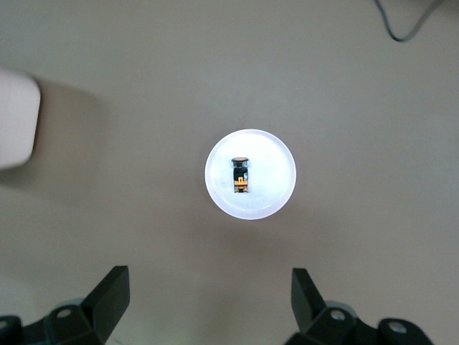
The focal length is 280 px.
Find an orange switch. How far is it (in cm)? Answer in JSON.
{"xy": [240, 175], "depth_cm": 54.7}
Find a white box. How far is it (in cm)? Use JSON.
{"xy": [18, 118], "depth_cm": 53.8}
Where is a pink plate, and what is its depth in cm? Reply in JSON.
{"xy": [272, 188], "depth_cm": 57.8}
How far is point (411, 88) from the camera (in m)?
0.54
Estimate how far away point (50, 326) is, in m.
0.10
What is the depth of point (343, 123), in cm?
55.4
